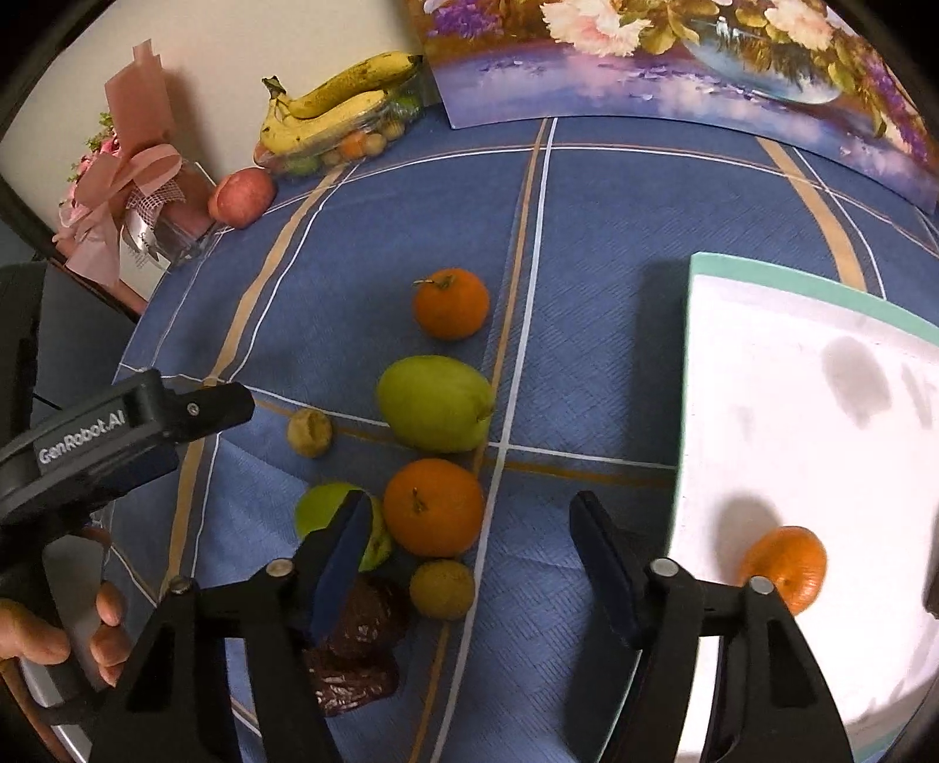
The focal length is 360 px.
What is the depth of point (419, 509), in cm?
12.3
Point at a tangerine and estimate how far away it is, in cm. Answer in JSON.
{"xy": [435, 502], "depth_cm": 12.4}
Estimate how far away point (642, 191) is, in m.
0.177
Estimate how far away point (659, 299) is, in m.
0.152
